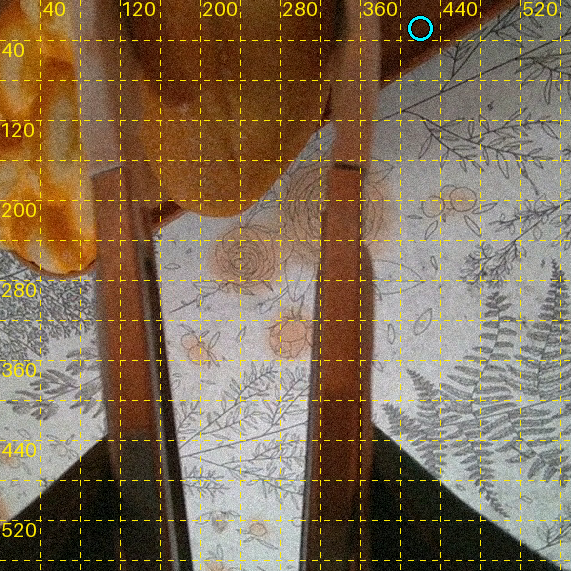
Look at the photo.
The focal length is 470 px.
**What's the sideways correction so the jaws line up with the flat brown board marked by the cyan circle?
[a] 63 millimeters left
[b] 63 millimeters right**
b

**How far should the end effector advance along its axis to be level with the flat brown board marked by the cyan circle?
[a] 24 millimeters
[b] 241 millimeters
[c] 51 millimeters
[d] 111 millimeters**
d

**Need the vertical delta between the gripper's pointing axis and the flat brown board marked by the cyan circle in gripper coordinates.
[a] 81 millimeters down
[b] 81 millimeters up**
b

